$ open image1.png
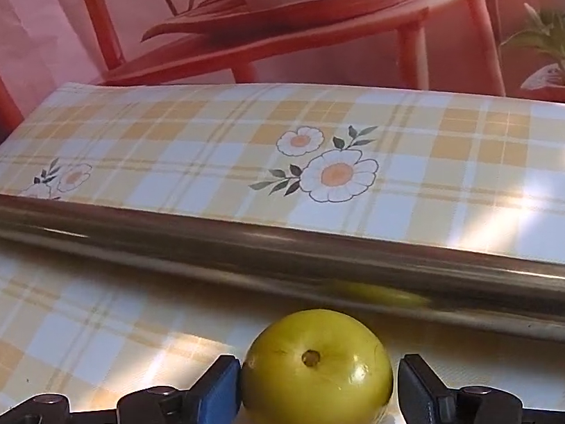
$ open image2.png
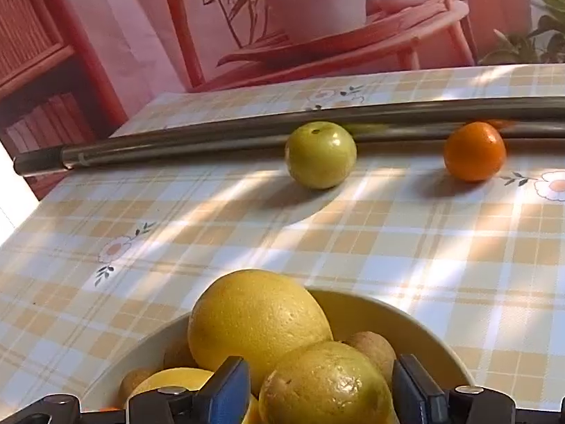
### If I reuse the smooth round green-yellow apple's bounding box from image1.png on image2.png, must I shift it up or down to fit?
up

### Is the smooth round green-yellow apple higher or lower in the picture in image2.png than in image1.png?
higher

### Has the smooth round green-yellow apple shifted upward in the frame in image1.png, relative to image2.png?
no

